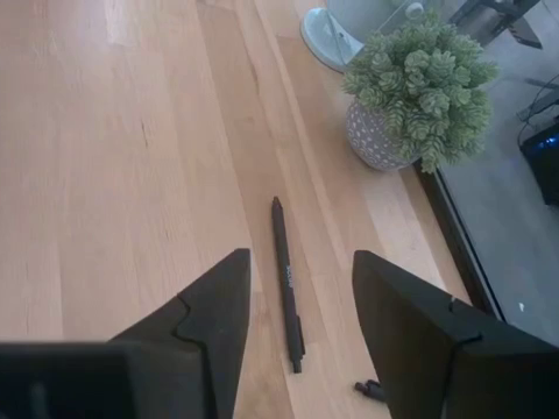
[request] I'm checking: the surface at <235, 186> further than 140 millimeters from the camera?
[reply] yes
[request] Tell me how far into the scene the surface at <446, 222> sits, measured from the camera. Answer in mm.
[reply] 430 millimeters
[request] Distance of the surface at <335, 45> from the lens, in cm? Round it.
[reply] 47 centimeters
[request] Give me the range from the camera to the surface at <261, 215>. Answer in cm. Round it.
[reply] 32 centimeters
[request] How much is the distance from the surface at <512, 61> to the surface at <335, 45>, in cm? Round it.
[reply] 317 centimeters
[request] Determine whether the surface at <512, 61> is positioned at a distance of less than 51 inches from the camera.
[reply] no
